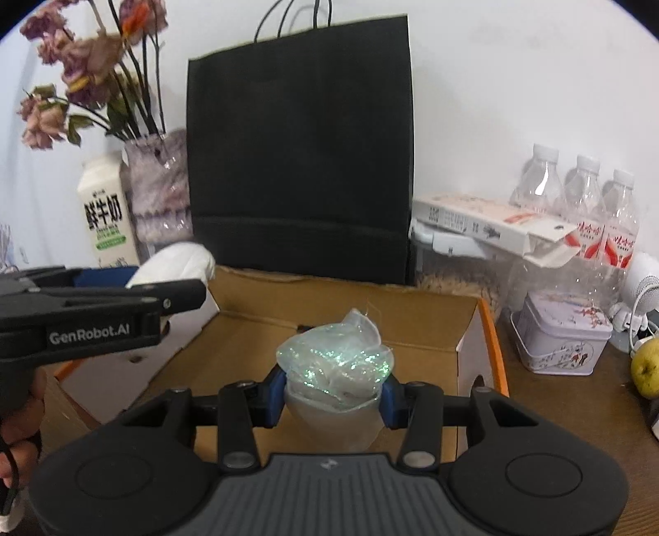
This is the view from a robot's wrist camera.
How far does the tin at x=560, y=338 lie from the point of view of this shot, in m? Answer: 0.241 meters
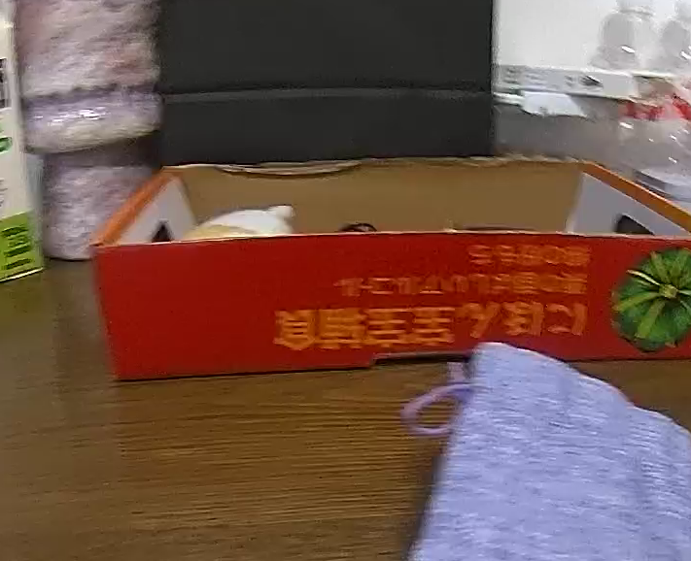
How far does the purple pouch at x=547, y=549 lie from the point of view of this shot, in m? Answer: 0.171 meters
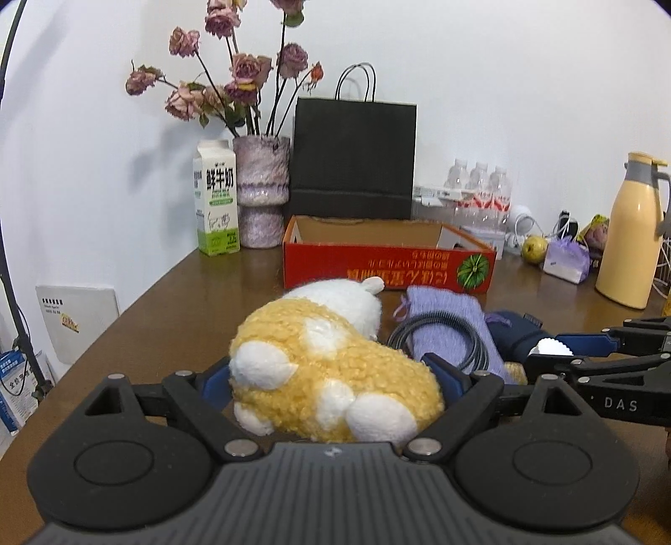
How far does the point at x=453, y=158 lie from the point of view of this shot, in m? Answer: 0.724 meters
